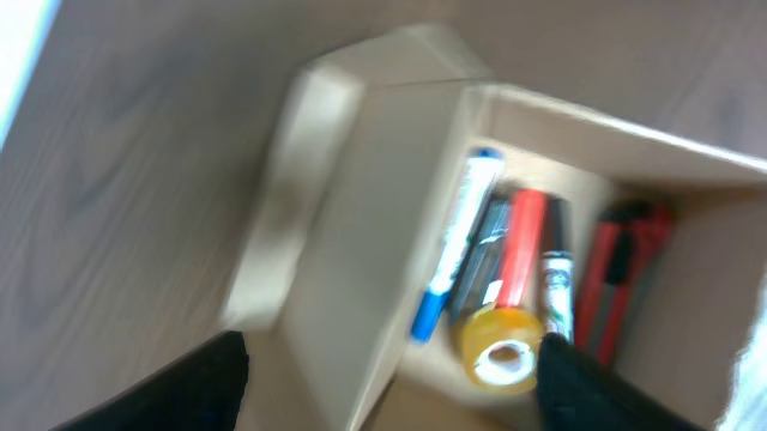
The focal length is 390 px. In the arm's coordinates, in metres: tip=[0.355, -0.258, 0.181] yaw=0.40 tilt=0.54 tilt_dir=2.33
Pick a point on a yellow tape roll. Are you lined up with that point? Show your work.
Yellow tape roll: at (501, 333)
Where the gripper would land: (436, 277)
Gap right in the image ≈ 0.041 m
Gap up in the image ≈ -0.031 m
Image right, in the arm's axes = (cos(yaw), sin(yaw)) = (cos(0.40), sin(0.40)) = (0.921, 0.389)
Image up, in the arm's axes = (-sin(yaw), cos(yaw)) = (-0.389, 0.921)
Move = gap right × image right + gap up × image up = 0.041 × (0.921, 0.389) + (-0.031) × (-0.389, 0.921) = (0.050, -0.013) m
Goal = tip + move = (0.355, -0.258) + (0.050, -0.013) = (0.405, -0.271) m
Distance to move = √(0.050² + (-0.013)²) = 0.052 m
Lined up (within 0.02 m)? 0.052 ≥ 0.02, so no
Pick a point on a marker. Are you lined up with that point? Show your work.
Marker: at (483, 171)
Where the gripper would land: (436, 277)
Gap right in the image ≈ 0.031 m
Gap up in the image ≈ 0.071 m
Image right, in the arm's axes = (cos(yaw), sin(yaw)) = (cos(0.40), sin(0.40)) = (0.921, 0.389)
Image up, in the arm's axes = (-sin(yaw), cos(yaw)) = (-0.389, 0.921)
Move = gap right × image right + gap up × image up = 0.031 × (0.921, 0.389) + 0.071 × (-0.389, 0.921) = (0.001, 0.077) m
Goal = tip + move = (0.355, -0.258) + (0.001, 0.077) = (0.356, -0.181) m
Distance to move = √(0.001² + 0.077²) = 0.077 m
Lined up (within 0.02 m)? 0.077 ≥ 0.02, so no
